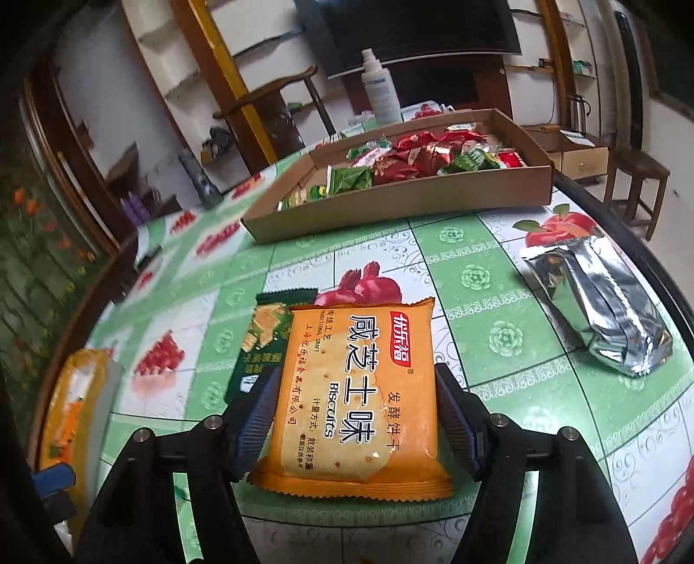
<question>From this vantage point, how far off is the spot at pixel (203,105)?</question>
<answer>In this image, the depth of the spot at pixel (203,105) is roughly 105 centimetres.</answer>
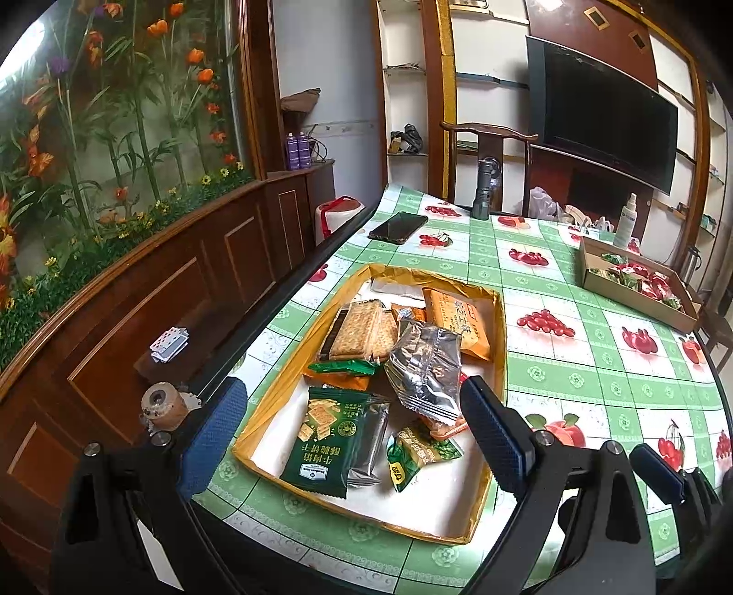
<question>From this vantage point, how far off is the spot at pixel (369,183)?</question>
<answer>In this image, the depth of the spot at pixel (369,183) is roughly 175 centimetres.</answer>
